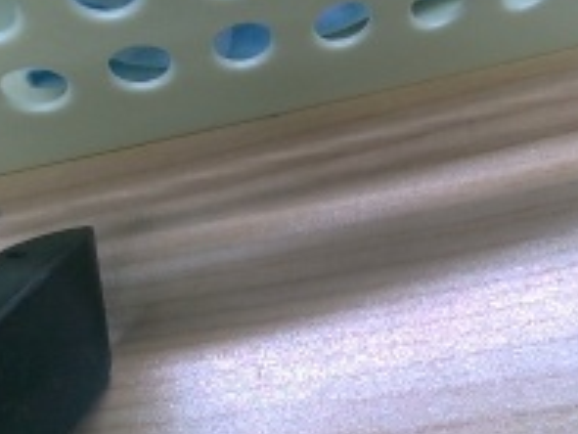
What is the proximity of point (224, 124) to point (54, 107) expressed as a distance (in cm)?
3.0

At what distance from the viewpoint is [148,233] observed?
0.380 ft

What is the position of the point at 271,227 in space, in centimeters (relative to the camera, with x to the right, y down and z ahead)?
(-0.3, 0.2, 11.4)

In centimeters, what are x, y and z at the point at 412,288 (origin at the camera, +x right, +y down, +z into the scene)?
(2.1, 1.2, 10.7)

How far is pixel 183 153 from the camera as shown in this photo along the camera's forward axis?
121mm

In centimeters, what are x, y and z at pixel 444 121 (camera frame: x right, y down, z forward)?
(3.0, -1.8, 11.9)

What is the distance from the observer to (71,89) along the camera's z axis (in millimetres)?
101

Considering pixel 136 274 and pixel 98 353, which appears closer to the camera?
pixel 98 353

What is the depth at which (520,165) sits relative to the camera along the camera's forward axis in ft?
0.38

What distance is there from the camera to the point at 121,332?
0.359 ft

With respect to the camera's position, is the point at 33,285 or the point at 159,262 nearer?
the point at 33,285

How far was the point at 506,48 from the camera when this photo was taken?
0.12m

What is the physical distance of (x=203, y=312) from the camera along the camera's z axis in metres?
0.11

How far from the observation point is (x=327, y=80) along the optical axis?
0.377 feet

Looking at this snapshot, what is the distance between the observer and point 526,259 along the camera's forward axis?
107 millimetres

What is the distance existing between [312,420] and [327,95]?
2.29 inches

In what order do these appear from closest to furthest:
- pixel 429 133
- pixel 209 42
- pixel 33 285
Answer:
pixel 33 285, pixel 209 42, pixel 429 133

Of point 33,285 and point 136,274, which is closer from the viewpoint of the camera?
point 33,285

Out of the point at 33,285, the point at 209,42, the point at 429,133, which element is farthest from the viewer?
the point at 429,133

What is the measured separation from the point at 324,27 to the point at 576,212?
55 mm

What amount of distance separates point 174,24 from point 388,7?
33 mm

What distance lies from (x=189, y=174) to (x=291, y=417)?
1.87 inches
